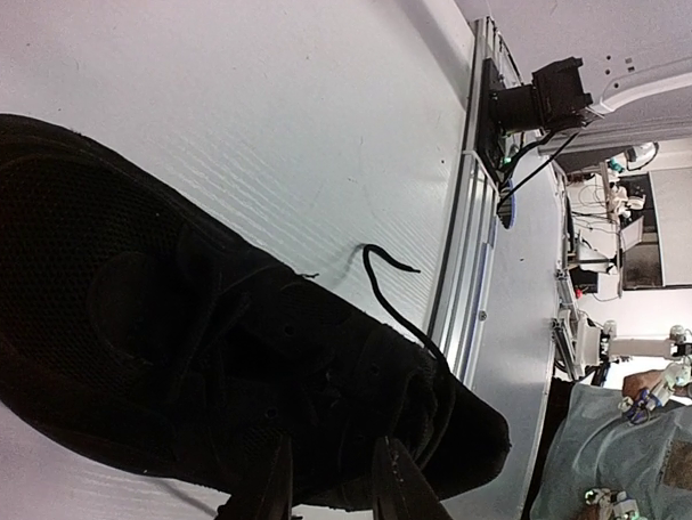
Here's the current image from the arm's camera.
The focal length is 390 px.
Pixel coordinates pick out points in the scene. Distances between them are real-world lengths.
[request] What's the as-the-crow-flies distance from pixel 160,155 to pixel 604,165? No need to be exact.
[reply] 311 cm
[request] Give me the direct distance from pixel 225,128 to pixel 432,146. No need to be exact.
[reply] 24 cm
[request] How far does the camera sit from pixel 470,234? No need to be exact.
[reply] 40 cm
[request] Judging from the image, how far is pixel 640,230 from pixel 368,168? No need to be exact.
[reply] 277 cm
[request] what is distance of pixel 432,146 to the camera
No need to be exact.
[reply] 37 cm
